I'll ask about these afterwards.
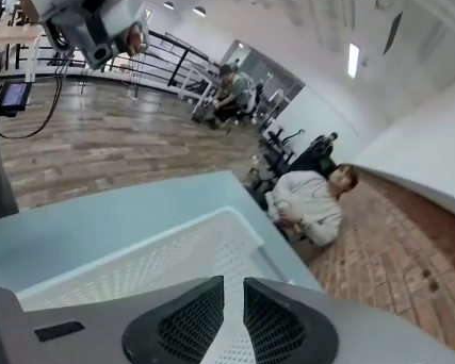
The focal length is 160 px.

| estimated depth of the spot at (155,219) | 0.42 m |
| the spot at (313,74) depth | 3.91 m |
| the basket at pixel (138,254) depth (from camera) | 0.16 m |
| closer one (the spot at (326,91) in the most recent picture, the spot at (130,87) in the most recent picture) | The spot at (130,87) in the most recent picture |
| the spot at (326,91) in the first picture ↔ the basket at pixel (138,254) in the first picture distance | 5.34 m |
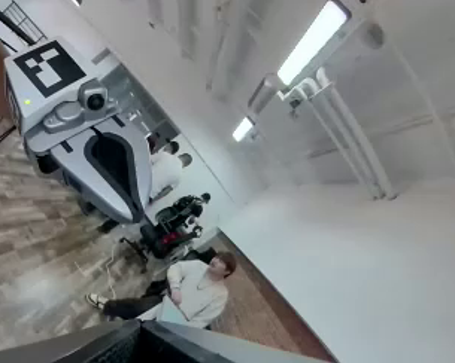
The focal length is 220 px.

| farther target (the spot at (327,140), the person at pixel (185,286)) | The spot at (327,140) |
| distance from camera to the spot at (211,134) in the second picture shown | 5.85 m |
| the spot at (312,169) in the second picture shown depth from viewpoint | 3.86 m |
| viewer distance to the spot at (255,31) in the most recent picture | 3.20 m |
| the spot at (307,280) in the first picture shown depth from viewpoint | 0.62 m |
